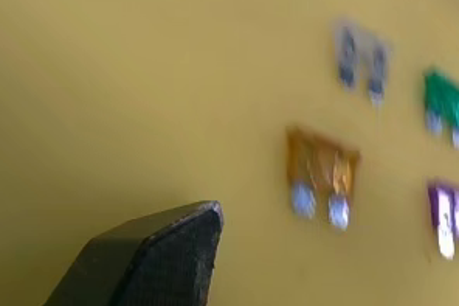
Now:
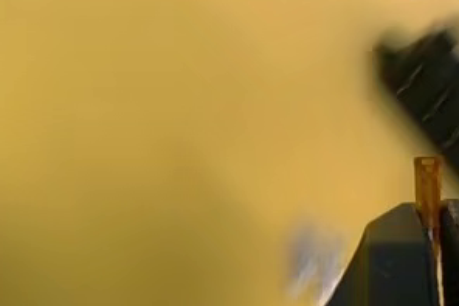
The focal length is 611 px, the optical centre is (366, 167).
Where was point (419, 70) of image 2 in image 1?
out of view
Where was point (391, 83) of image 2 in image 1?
out of view
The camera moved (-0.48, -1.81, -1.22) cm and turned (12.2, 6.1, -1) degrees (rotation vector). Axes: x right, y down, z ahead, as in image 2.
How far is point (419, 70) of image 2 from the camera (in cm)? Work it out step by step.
In image 1: out of view, so can't triangulate
Estimated depth ≈ 23.5 cm
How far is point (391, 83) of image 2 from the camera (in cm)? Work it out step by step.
In image 1: out of view, so can't triangulate
Estimated depth ≈ 23.7 cm
